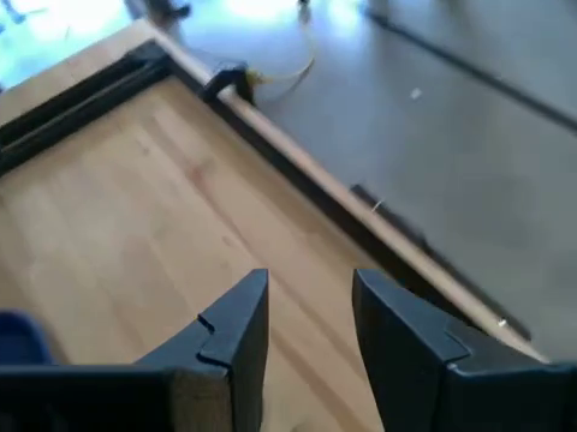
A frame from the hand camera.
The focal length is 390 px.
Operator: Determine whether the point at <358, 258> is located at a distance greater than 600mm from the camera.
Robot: nope
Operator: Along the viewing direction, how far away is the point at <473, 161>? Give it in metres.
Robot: The point at <473, 161> sits about 1.546m away.
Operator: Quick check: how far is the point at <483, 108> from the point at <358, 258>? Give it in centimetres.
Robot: Around 154.0cm, point to point.
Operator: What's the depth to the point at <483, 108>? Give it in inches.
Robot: About 66.3in from the camera.
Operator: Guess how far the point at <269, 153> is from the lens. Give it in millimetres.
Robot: Estimated at 518mm.
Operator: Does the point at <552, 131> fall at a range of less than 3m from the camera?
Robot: yep
